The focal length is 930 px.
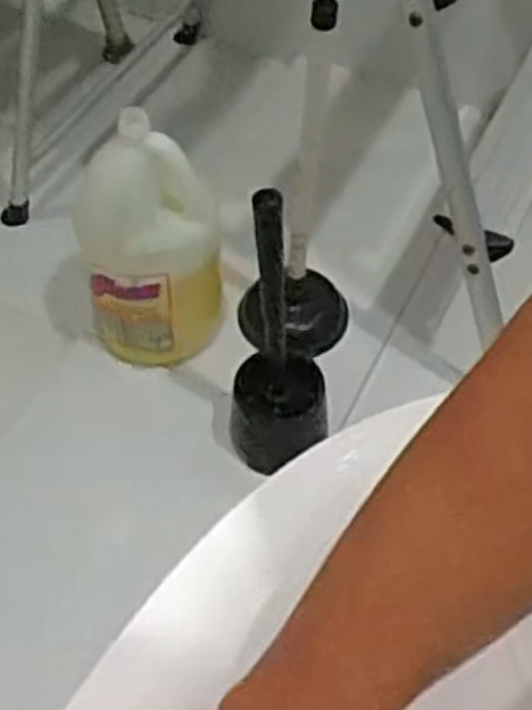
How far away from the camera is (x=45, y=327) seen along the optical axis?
1.13 m

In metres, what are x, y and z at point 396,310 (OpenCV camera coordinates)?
(0.152, -0.053, 1.087)

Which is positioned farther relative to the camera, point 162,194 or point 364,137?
point 364,137

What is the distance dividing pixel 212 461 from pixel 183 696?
0.65m

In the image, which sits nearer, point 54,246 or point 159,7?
point 54,246

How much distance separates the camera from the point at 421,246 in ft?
3.73

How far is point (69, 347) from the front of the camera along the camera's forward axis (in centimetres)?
110.6

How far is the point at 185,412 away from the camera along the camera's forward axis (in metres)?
1.07

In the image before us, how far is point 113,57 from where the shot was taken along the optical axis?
1.33 metres

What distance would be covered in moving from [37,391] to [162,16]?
670 millimetres

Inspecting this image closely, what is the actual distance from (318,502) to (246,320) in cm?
60.3

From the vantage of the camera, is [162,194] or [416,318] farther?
[416,318]

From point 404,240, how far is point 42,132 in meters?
0.52

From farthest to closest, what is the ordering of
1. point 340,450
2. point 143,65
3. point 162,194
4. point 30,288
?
point 143,65, point 30,288, point 162,194, point 340,450

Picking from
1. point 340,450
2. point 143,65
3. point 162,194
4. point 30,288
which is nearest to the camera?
point 340,450

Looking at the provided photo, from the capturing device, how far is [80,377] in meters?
1.09

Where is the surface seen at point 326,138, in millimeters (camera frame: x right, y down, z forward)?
(82, -293, 1237)

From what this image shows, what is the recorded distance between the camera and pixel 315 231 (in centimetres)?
120.2

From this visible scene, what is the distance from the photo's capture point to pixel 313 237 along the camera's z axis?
1.19 m

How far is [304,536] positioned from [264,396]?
0.47 metres

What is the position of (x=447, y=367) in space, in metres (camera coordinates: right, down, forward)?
(0.203, 0.013, 1.052)

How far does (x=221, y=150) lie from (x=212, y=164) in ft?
0.07

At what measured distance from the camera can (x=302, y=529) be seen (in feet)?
1.57
